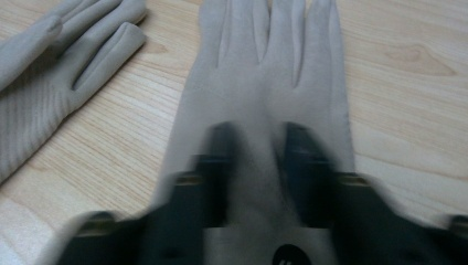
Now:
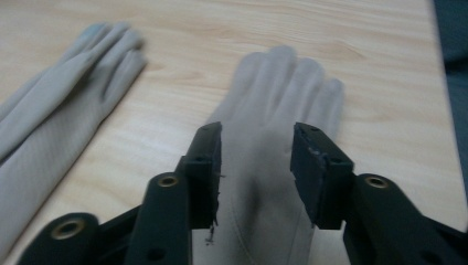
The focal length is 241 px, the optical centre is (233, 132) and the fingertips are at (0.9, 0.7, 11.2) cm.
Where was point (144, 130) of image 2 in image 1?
[120, 137]
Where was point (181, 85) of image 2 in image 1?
[184, 79]
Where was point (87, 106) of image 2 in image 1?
[53, 91]
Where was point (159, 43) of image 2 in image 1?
[169, 18]
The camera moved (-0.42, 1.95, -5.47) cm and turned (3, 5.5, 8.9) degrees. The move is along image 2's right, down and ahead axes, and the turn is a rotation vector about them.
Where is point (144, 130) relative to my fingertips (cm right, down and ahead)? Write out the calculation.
Match in image 1: (120, 137)
Lens distortion: small
Corrected for the turn = (120, 137) rotated by (-3, -5.5, -8.9) degrees = (93, 170)
Parallax in x = 93 - 144 = -51 px
Pixels from centre = 93 - 233 = -140 px
Depth = (focal length · move right - pixels from centre · move ahead) / parallax = (241 · (-0.42) - (-140) · (-5.47)) / (-51) = (-101.22 - 765.8) / (-51) = -867.02 / (-51) = 17.0 cm
Right of the camera = (x - centre x) · depth / focal length = (144 - 233) · 17.0 / 241 = -6.3 cm
Down from the camera = (y - centre y) · depth / focal length = (130 - 132) · 17.0 / 241 = -0.1 cm
From the fingertips = (right, down, depth) - fingertips = (-6.3, -0.1, 17.0) - (0.9, 0.7, 11.2) = (-7.2, -0.8, 5.8) cm
Would the fingertips close on that exact spot? no
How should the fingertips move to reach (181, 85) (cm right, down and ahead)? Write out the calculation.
Match in image 1: (184, 79)
Lens distortion: small
Corrected for the turn = (184, 79) rotated by (-3, -5.5, -8.9) degrees = (153, 101)
Parallax in x = 153 - 181 = -28 px
Pixels from centre = 153 - 233 = -80 px
Depth = (focal length · move right - pixels from centre · move ahead) / parallax = (241 · (-0.42) - (-80) · (-5.47)) / (-28) = (-101.22 - 437.6) / (-28) = -538.82 / (-28) = 19.2 cm
Right of the camera = (x - centre x) · depth / focal length = (181 - 233) · 19.2 / 241 = -4.1 cm
Down from the camera = (y - centre y) · depth / focal length = (85 - 132) · 19.2 / 241 = -3.7 cm
From the fingertips = (right, down, depth) - fingertips = (-4.1, -3.7, 19.2) - (0.9, 0.7, 11.2) = (-5.0, -4.4, 8.0) cm
Would the fingertips close on that exact spot? no
